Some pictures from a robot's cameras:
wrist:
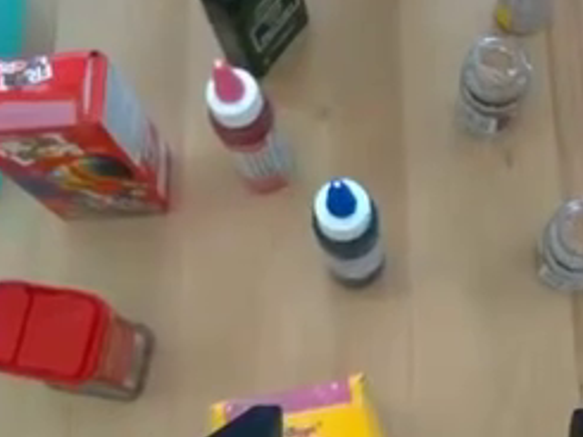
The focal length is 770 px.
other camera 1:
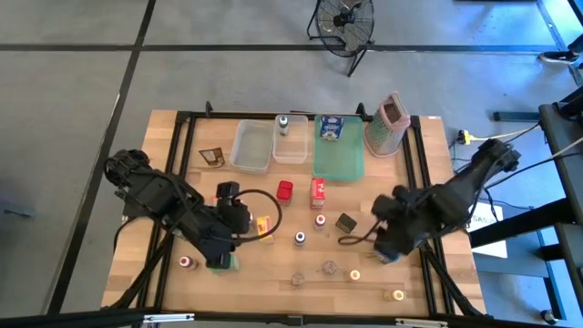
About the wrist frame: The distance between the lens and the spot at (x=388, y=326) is 451 mm.
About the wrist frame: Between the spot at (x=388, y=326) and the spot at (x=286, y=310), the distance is 63 mm.
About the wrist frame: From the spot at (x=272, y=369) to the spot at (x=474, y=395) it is 119 mm.
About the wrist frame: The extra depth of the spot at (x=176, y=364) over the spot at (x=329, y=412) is 148 mm.
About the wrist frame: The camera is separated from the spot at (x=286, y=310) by 465 mm.
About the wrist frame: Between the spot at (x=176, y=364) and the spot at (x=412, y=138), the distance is 202 mm.
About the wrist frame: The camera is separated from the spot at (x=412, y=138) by 490 mm.
